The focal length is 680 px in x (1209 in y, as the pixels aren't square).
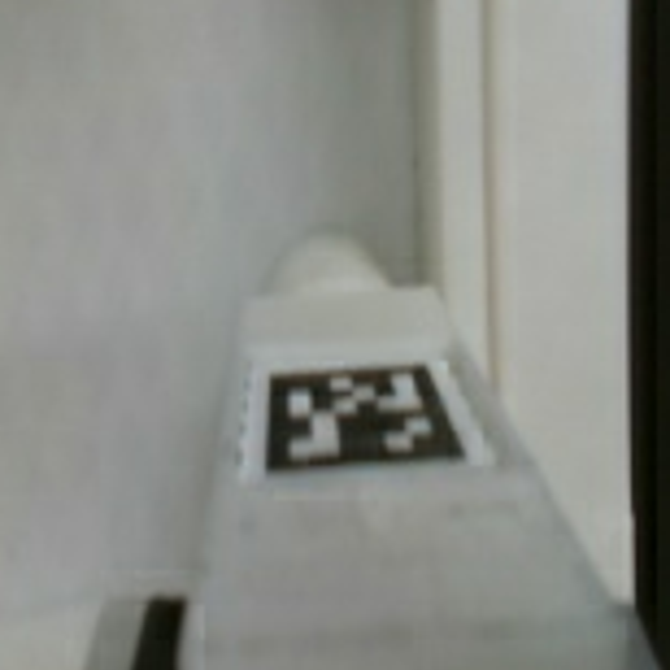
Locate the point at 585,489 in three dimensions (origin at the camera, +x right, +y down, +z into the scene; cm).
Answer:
(4.2, 1.4, 11.7)

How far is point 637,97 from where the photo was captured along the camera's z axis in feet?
0.45

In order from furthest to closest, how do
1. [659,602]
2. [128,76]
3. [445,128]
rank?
[659,602], [128,76], [445,128]

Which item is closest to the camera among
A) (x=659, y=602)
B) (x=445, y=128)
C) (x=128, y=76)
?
(x=445, y=128)

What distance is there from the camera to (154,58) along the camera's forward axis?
5.03 inches

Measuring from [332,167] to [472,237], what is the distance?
0.110 ft

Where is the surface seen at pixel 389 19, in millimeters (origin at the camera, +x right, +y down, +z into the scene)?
(10, -34, 129)

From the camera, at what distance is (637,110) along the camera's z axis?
136mm

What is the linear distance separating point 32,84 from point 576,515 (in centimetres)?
10.7

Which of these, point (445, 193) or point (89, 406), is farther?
point (89, 406)

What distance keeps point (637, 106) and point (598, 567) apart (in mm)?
52

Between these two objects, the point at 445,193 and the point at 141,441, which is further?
the point at 141,441

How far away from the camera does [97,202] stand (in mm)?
131

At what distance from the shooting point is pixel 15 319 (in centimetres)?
13.3

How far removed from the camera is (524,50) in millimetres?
106

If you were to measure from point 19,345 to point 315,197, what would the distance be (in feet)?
0.20

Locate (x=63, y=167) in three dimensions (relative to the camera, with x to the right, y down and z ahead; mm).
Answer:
(-52, -18, 130)

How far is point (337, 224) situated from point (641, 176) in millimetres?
61

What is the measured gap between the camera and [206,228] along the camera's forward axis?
0.13 meters

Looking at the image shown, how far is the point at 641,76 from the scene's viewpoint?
0.443 feet

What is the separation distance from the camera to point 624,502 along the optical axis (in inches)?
4.62

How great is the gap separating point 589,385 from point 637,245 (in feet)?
0.12
